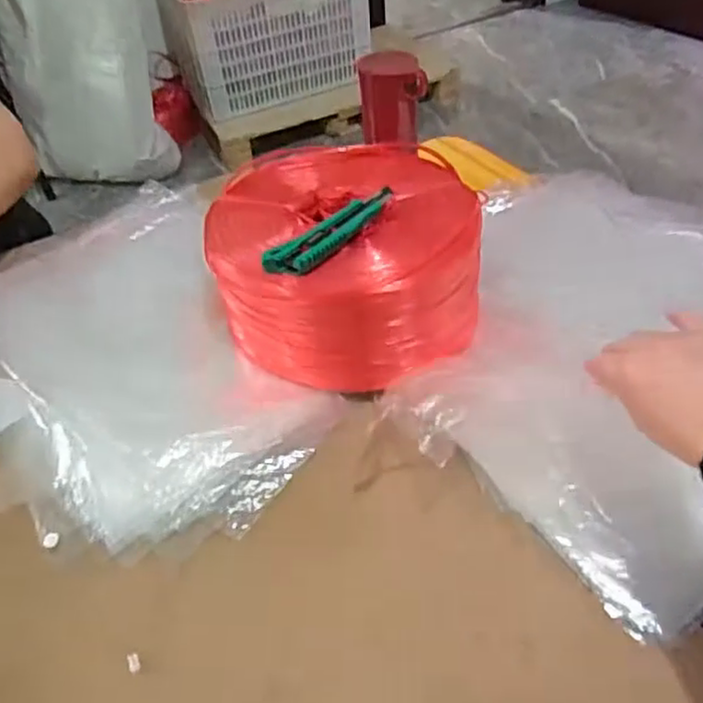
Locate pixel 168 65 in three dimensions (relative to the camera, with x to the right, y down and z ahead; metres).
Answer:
(-0.629, -0.983, 2.335)

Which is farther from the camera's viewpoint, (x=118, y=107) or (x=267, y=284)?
(x=118, y=107)

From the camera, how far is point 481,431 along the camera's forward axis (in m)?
0.59

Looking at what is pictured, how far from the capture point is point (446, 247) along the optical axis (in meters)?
0.62

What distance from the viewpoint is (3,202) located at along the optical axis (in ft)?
2.80

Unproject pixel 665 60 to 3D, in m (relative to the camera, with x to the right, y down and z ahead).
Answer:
(0.998, -0.925, 2.156)

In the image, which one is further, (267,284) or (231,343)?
(231,343)

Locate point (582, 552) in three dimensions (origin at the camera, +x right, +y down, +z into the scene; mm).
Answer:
(176, 153, 517)

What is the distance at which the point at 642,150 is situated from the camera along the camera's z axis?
187.0 centimetres

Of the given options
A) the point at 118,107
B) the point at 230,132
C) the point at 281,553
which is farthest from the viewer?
the point at 230,132

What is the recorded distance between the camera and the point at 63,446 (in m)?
0.61

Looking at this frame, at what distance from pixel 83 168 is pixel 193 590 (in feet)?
6.05

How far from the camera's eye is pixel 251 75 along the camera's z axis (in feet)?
6.91

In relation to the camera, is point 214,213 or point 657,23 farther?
point 657,23

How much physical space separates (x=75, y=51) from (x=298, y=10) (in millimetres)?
663

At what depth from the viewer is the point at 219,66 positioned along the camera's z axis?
2.06 m

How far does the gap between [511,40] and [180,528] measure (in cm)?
239.9

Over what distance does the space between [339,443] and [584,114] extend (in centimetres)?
185.0

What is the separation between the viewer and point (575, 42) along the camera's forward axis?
2.33m

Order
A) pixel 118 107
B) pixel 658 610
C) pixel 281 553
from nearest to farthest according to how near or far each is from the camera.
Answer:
pixel 658 610 < pixel 281 553 < pixel 118 107

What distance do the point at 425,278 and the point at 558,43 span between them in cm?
212.9

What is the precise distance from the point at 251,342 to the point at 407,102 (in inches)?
12.60

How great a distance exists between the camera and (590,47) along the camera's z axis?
90.36 inches
